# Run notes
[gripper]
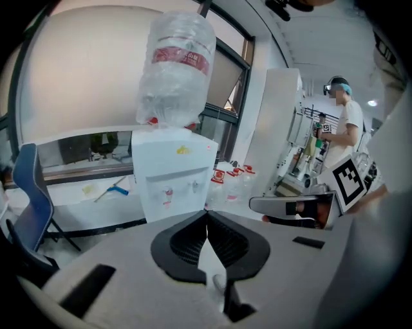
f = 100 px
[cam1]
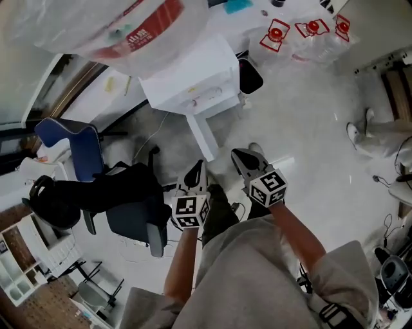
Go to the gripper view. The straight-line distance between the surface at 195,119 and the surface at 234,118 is 104.6 centimeters.
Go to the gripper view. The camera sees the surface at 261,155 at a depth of 111.9 centimeters.
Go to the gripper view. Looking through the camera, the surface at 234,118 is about 123.9 centimeters away.
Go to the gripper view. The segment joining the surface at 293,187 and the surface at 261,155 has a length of 114.0 centimeters.
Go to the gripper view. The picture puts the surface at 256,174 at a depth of 111.6 centimeters.
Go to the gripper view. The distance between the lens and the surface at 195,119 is 39.8 centimeters.
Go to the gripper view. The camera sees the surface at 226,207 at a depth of 108.6 centimeters.
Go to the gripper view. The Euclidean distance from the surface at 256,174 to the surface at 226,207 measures 55.3 centimeters.
